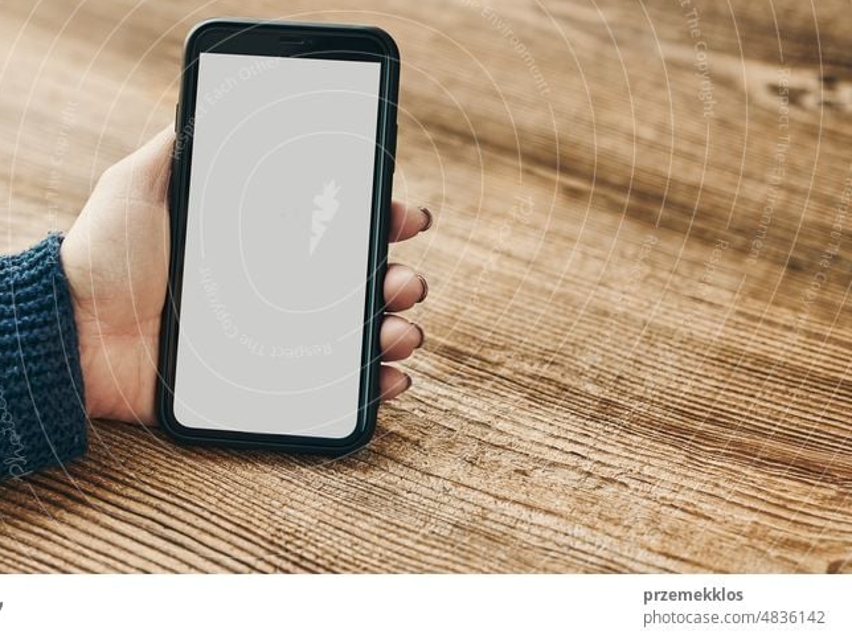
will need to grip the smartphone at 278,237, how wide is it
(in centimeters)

7.4 centimeters.

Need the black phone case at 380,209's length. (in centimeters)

14.9 centimeters.

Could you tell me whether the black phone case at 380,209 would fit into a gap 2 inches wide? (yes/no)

No.

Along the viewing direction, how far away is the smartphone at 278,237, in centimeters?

49.8 centimeters.

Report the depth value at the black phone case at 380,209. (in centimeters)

49.6 centimeters.

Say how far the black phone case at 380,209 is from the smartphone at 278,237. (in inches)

1.5 inches.

